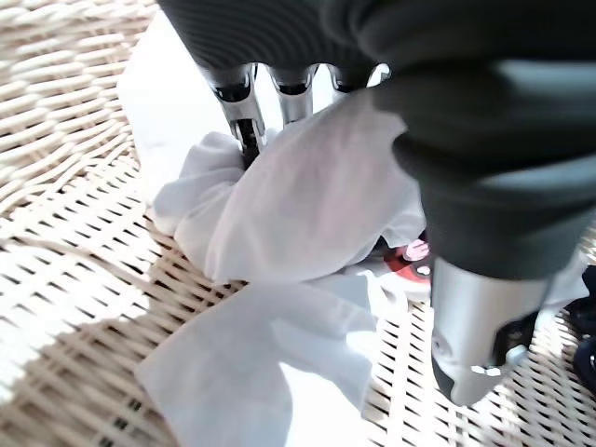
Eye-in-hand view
depth excess of the spot at x=482, y=364 over the spot at x=455, y=60 (cm) = 3.0
more distant of the spot at x=345, y=186 / the spot at x=495, y=391 = spot at x=495, y=391
the spot at x=440, y=264 observed depth (cm) = 6.7
the spot at x=148, y=26 distance from lens (cm) = 16.2
Distance (the spot at x=148, y=26, the spot at x=455, y=60) (cm) = 18.4
